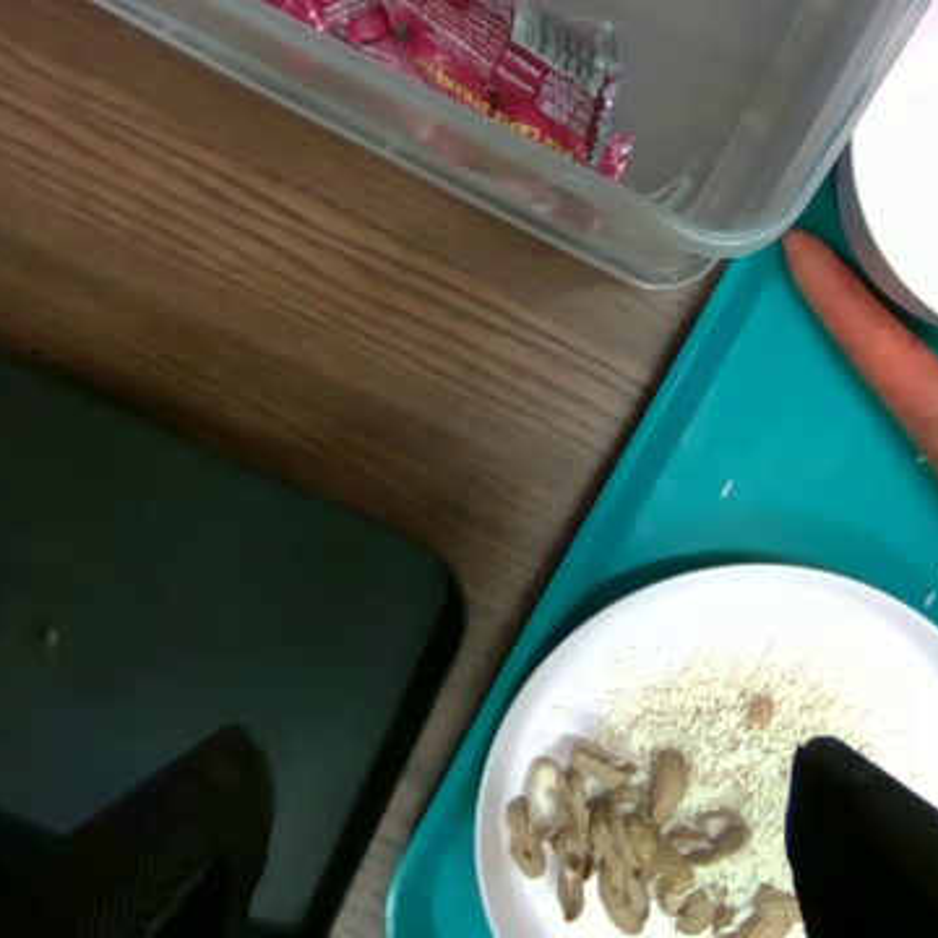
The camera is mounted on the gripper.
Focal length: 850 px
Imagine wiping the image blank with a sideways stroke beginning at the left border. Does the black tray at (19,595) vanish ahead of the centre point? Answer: yes
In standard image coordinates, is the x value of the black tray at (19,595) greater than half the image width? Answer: no
